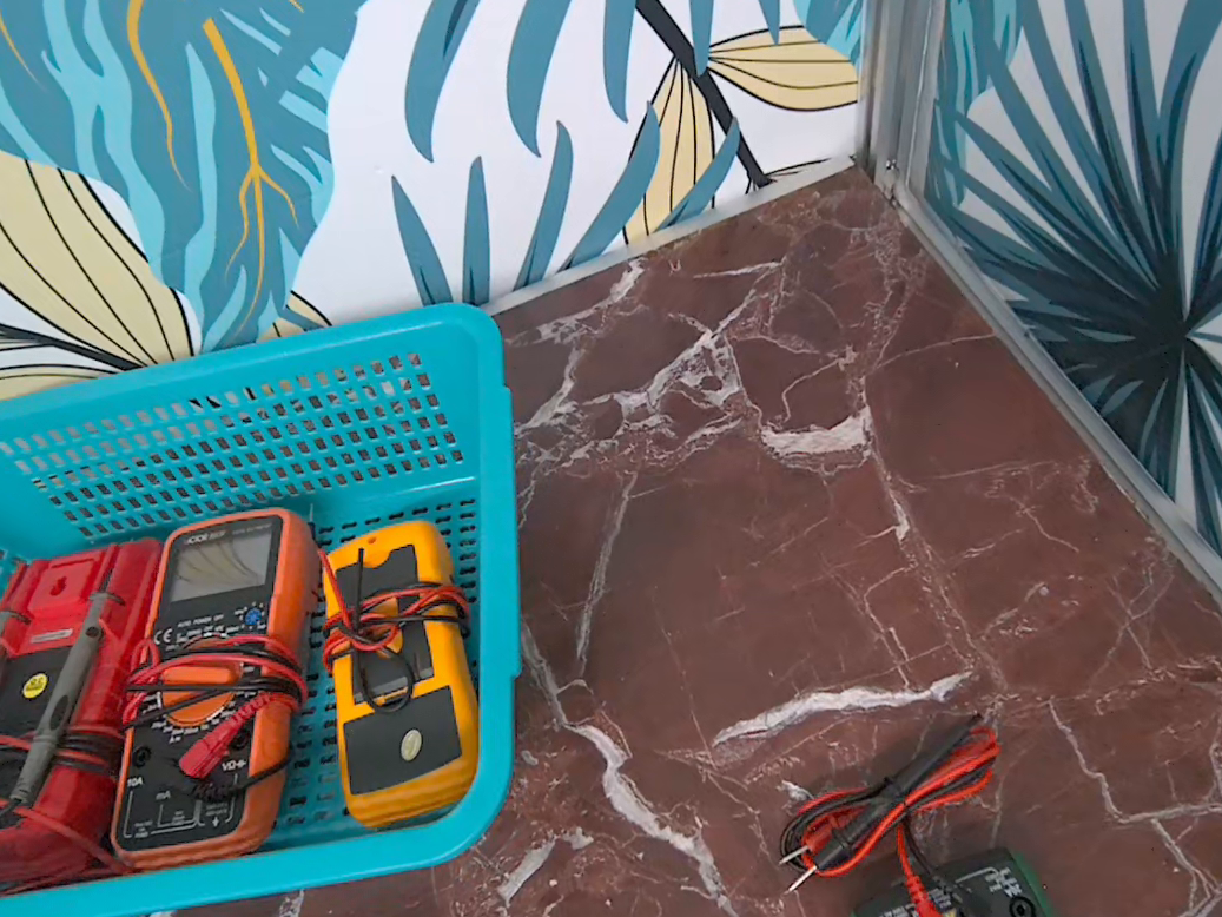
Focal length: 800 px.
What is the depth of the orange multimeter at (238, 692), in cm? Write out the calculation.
True span ~ 8.6 cm
Opposite edges: (130, 680), (301, 700)
Span in pixels = sqrt((301 - 130)**2 + (700 - 680)**2) = 172 px
Distance from the camera = focal length * true span / span in pixels = 800 * 8.6 / 172 = 40.0 cm
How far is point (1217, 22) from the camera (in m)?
0.34
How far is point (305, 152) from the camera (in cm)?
48.1
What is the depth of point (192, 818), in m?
0.37
